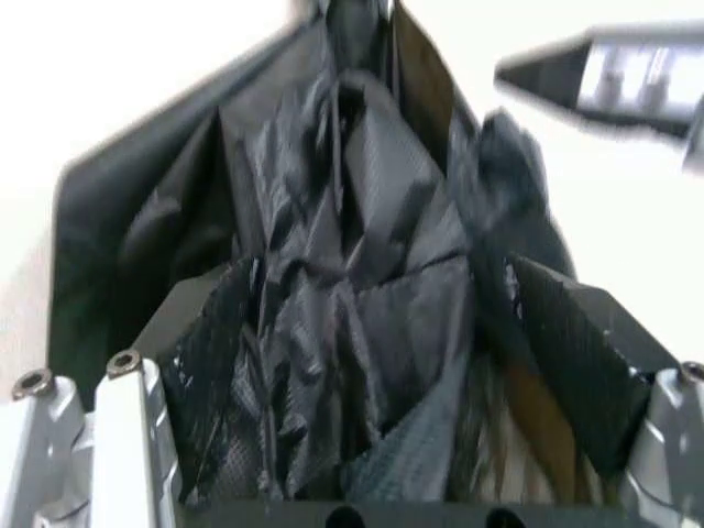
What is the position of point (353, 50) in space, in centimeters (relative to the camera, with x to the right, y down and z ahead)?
(0.2, -10.1, 22.2)

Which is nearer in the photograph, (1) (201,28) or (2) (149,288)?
(2) (149,288)

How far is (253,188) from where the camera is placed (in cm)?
16.4

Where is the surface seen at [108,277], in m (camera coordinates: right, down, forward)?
(-0.112, 0.004, 0.164)

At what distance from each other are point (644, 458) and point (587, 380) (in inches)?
0.66

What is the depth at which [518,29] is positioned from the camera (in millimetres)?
312

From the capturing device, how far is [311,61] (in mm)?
197

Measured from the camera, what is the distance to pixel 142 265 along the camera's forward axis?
16.8cm

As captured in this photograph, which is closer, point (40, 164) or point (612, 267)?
point (40, 164)

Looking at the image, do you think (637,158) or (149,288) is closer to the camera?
(149,288)

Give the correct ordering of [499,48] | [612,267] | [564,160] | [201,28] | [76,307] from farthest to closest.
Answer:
[612,267]
[564,160]
[499,48]
[201,28]
[76,307]

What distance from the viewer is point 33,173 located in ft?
0.572

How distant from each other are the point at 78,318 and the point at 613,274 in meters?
0.495

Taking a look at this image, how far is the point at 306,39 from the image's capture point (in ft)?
0.675

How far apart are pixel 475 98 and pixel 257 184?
0.725ft

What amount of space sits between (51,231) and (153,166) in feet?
0.204

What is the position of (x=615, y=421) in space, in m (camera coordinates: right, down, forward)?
(0.063, 0.027, 0.084)

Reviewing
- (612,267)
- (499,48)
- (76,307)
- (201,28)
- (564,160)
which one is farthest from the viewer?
(612,267)

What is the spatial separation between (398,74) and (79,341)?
0.209 metres

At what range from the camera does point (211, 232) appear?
0.580 ft

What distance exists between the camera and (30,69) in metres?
0.170

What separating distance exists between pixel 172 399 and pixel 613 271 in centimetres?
47.5

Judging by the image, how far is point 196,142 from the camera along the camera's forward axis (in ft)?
0.577
